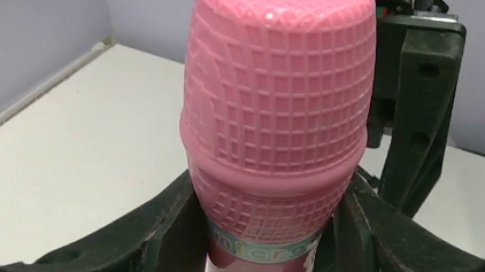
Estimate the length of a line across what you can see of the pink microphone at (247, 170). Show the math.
True span ≈ 3.7 cm
Endpoints: (189, 165), (349, 179)
Span in the image = sqrt((349 - 189)^2 + (179 - 165)^2) = 161 px
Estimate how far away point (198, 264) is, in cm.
12.2
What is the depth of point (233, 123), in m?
0.090
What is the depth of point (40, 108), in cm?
69.0
